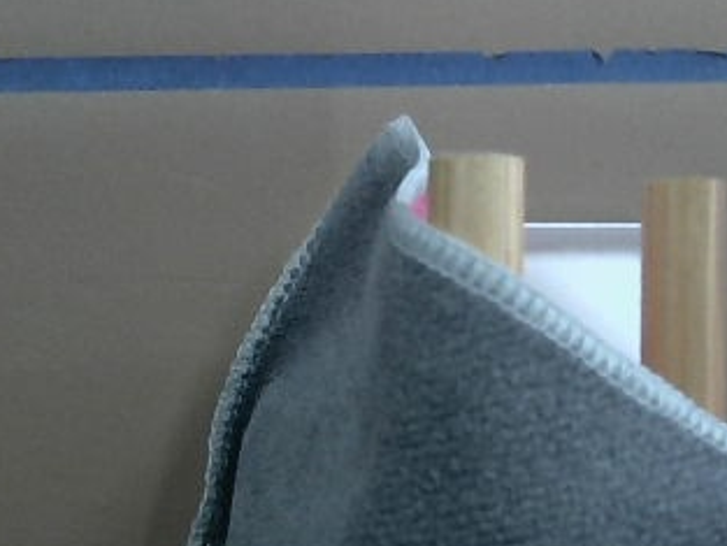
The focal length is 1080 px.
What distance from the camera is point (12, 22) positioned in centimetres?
31.1

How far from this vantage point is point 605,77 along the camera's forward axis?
30.7 cm

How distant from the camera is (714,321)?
0.193 m

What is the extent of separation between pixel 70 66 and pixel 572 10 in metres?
0.143

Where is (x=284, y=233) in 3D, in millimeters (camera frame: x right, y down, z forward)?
(-22, -11, 305)

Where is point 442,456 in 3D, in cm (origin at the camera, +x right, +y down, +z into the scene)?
(1.1, 2.6, 15.2)

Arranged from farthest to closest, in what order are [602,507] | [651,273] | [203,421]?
[203,421]
[651,273]
[602,507]

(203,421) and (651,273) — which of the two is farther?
(203,421)

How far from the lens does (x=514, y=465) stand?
0.490ft

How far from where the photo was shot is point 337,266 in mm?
197

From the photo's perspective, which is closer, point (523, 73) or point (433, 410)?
point (433, 410)

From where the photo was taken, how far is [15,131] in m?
0.309

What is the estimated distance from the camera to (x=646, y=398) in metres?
0.150

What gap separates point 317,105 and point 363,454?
6.49 inches

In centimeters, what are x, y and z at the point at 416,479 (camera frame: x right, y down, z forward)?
(0.8, 2.9, 15.3)

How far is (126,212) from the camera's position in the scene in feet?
1.006

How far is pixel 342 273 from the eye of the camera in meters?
0.193

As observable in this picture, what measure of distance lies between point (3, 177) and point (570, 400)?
20.9cm

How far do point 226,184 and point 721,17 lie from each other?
15.0 cm

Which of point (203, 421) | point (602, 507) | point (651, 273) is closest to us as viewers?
point (602, 507)

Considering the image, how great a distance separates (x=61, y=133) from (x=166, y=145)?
0.029 m

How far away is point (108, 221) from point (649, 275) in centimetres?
16.7

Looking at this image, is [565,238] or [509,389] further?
[565,238]
